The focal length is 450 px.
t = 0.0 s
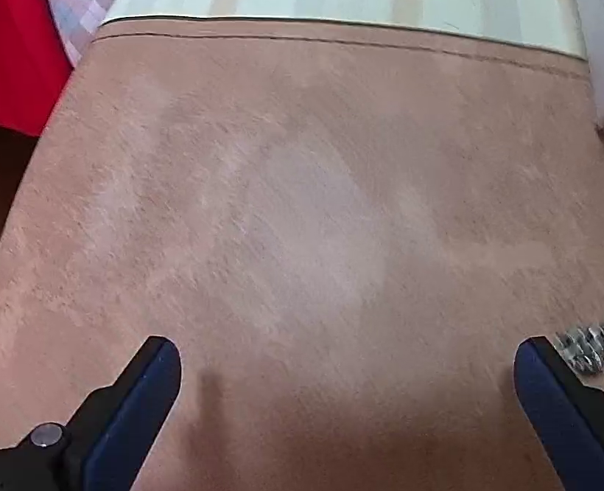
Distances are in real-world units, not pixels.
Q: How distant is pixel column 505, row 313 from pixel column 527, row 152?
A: Just about 0.060m.
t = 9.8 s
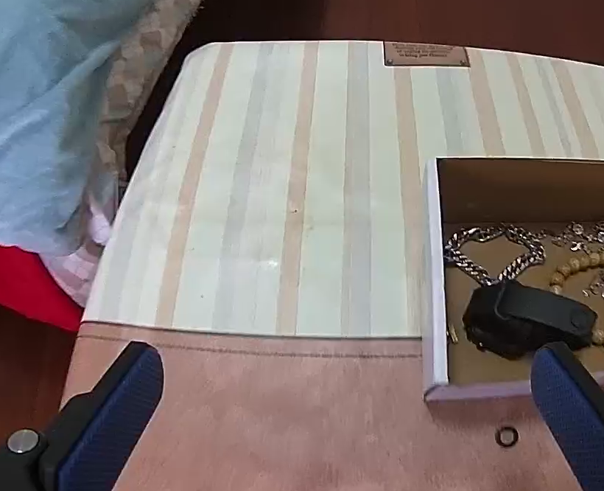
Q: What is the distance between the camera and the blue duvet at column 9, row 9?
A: It's about 0.270m away.
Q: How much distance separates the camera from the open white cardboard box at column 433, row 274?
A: About 0.201m from the camera.
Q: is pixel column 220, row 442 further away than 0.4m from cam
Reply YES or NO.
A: NO.
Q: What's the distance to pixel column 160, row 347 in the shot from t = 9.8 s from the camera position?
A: Roughly 0.278m.
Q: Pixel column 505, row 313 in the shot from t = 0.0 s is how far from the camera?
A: 0.135m or so.
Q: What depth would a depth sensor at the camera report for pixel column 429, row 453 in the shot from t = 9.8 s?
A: 0.227m.
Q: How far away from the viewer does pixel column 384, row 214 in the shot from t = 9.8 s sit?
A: 0.296m.
